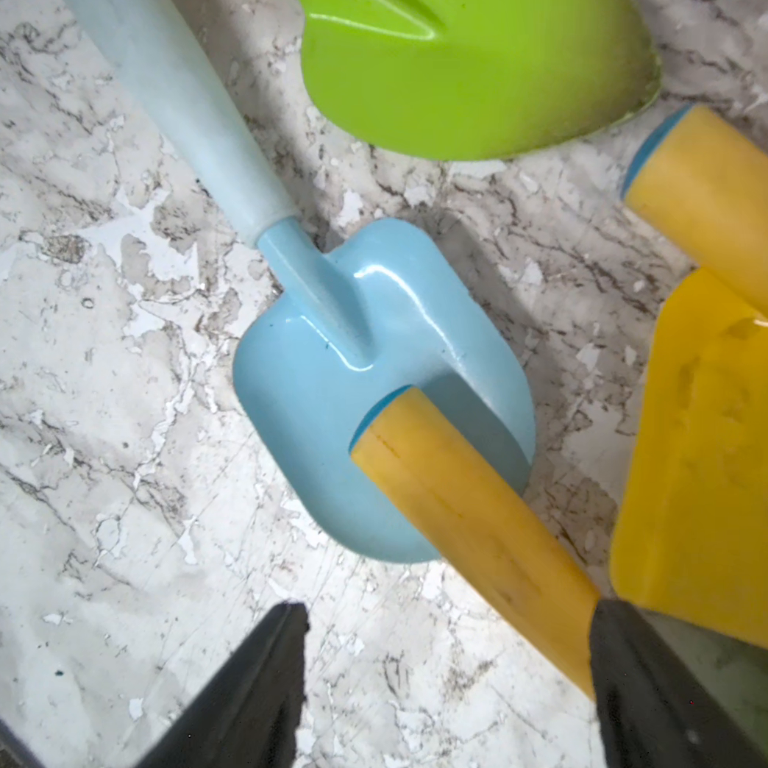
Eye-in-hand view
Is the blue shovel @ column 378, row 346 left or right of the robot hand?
left
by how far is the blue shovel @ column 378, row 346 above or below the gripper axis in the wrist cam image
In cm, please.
2.4cm up
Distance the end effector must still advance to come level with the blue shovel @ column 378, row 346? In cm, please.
7.1cm
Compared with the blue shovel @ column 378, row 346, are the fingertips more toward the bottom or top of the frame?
bottom
